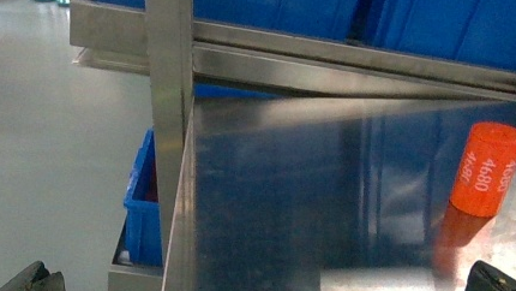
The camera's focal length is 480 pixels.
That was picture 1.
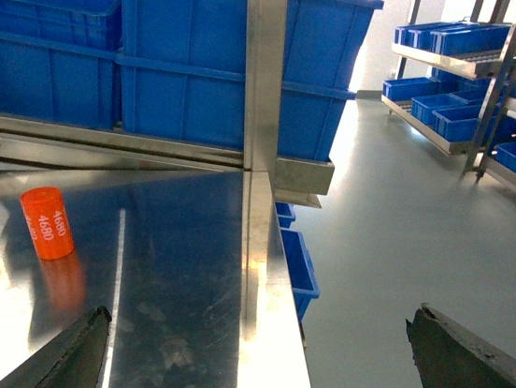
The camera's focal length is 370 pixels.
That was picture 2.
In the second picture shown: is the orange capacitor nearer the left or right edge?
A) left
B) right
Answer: A) left
